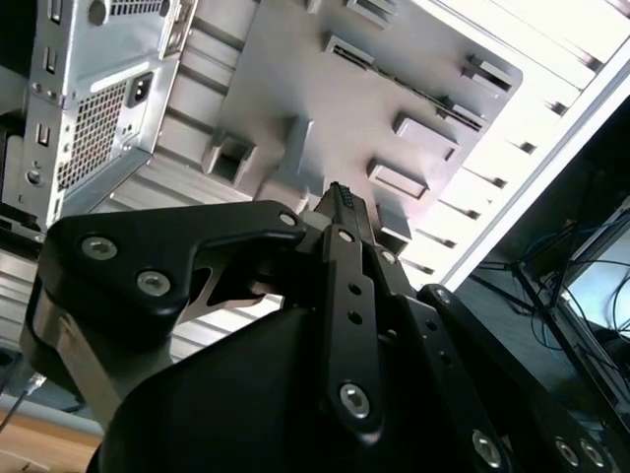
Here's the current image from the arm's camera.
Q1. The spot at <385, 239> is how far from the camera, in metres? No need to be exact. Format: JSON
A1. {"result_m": 0.40}

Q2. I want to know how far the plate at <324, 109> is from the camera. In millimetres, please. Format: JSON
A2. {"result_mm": 338}

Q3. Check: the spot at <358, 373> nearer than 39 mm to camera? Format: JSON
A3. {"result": false}

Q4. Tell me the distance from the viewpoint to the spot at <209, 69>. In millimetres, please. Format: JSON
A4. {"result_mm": 331}

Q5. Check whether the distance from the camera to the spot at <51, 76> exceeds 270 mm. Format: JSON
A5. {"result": false}

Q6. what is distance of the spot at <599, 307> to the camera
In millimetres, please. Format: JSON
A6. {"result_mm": 1337}

